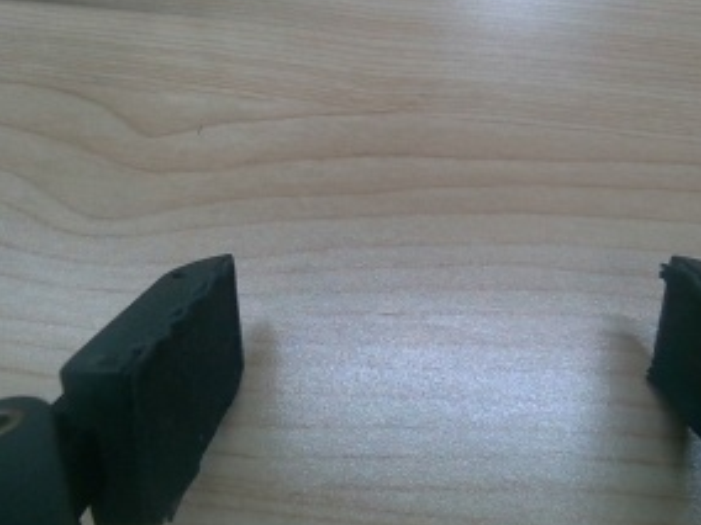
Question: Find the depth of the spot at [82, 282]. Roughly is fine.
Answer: 119 millimeters

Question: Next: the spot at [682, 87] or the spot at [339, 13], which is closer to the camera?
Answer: The spot at [682, 87]

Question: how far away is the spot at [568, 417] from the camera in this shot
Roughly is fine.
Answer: 97 millimeters

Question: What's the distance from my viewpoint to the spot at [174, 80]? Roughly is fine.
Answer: 146 millimeters

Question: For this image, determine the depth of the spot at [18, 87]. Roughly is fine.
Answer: 149 millimeters

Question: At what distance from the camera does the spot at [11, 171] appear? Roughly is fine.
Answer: 135 millimeters

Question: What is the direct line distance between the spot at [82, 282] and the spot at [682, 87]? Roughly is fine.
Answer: 153 millimeters

